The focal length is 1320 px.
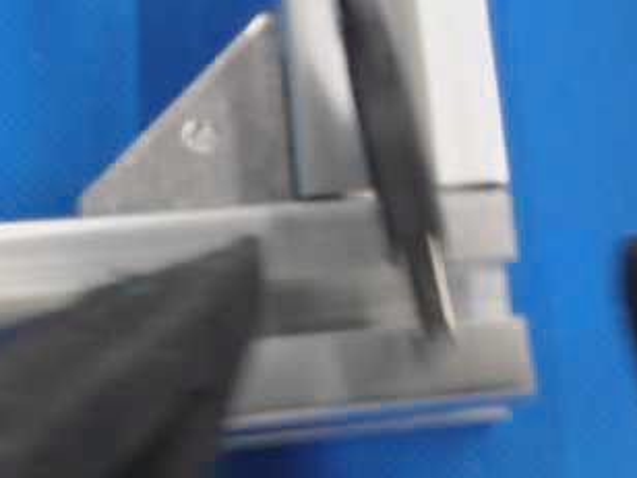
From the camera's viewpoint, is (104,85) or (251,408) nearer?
(251,408)

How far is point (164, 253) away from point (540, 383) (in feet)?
0.211

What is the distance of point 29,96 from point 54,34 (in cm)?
1.2

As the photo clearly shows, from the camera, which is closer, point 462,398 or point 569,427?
point 462,398

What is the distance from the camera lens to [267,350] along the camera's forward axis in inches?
7.13

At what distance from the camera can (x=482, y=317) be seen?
18.9cm

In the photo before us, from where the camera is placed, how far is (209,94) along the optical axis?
19.3 cm

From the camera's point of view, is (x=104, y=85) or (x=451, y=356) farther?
(x=104, y=85)

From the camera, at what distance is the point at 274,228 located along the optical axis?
0.186 meters

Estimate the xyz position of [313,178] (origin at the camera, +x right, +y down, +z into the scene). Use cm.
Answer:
(-0.1, -0.9, 18.8)

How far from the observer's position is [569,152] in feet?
0.718

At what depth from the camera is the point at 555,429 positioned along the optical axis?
0.205 meters

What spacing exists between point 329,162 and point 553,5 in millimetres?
62

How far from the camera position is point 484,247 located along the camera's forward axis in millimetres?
189

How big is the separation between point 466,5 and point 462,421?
2.48 inches

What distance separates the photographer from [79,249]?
18.3 centimetres

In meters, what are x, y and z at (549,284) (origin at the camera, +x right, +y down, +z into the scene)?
(0.037, 0.007, 0.212)

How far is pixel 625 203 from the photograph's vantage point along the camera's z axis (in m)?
0.217

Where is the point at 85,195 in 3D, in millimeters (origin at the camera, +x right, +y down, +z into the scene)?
(-33, -6, 189)

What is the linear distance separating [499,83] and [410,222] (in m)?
0.051

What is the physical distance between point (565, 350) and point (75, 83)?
0.090 meters
